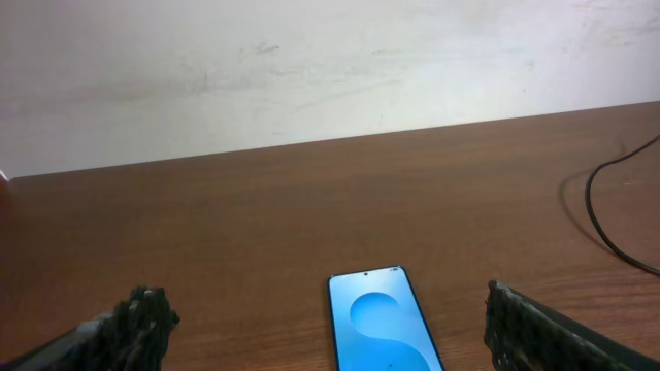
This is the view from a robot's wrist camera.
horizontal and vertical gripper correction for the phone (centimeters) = 4 right and 15 down
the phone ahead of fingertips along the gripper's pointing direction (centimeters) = 11
